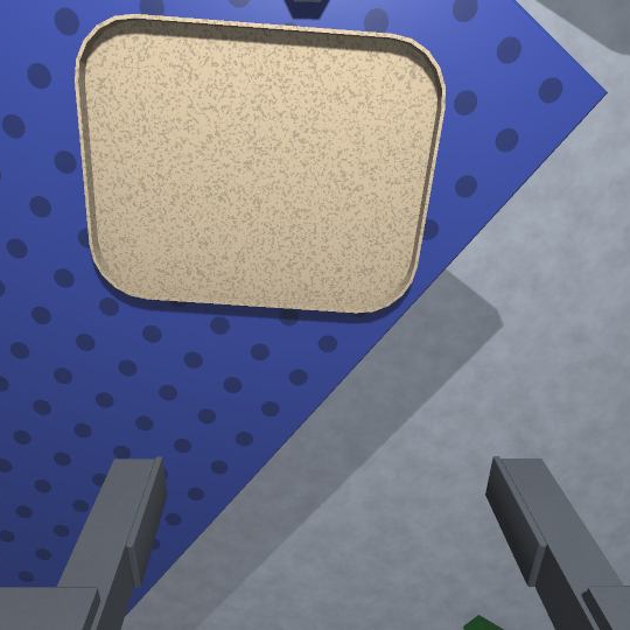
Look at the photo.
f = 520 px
The tray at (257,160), left or right of the fingertips, and how much? -> Left: 0.035 metres
how far sideways is the spot at (351,121) from the tool tip -> Right: 0.037 metres
Give the horizontal offset in the image from the fingertips to the spot at (51,155). -> Left: 0.197 metres
Determine, in the wrist camera frame, whether the TCP must shift up or down to point straight at the spot at (376,135). -> Up
